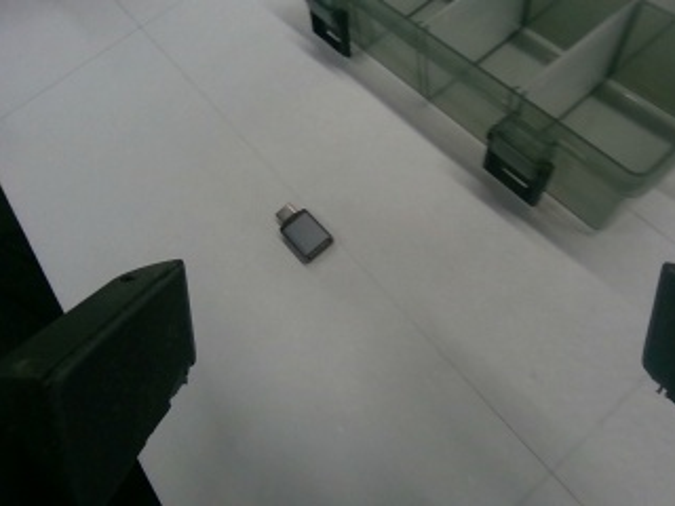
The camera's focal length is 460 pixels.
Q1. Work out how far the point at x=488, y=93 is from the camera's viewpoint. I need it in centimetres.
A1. 15.9 cm

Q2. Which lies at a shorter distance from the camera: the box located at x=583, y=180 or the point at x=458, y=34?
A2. The box located at x=583, y=180

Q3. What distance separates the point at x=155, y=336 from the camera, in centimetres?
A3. 7.9 cm

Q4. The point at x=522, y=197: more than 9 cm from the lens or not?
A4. Yep

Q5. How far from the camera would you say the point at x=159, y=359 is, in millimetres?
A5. 80 mm

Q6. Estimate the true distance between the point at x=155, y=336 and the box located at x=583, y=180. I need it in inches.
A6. 5.4 in

